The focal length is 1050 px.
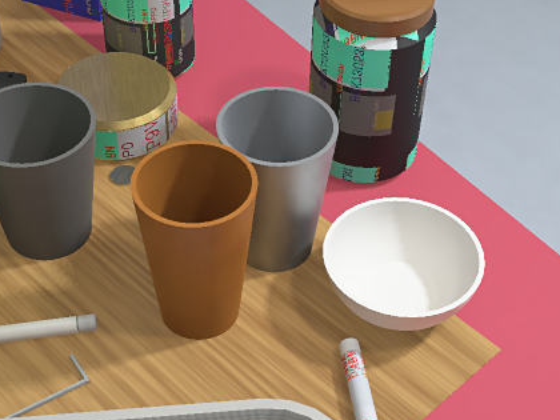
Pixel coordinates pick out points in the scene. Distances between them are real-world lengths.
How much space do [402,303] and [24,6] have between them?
0.416m

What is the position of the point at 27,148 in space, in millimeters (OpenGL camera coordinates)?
(-158, 38, -666)

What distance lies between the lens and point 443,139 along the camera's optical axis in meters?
1.958

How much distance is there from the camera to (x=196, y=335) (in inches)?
24.23

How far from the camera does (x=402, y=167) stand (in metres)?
0.714

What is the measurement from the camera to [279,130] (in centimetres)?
64.6

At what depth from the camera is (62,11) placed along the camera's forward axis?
2.787 ft

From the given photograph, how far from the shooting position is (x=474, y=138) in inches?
77.30

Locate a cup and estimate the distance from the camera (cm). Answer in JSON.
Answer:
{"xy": [282, 186], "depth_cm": 59.3}

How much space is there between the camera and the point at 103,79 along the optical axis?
73.4 centimetres

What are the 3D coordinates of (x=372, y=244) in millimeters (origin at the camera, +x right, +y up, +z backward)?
(58, -22, -659)

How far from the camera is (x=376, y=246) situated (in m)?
0.660

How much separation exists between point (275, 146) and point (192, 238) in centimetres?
12.9
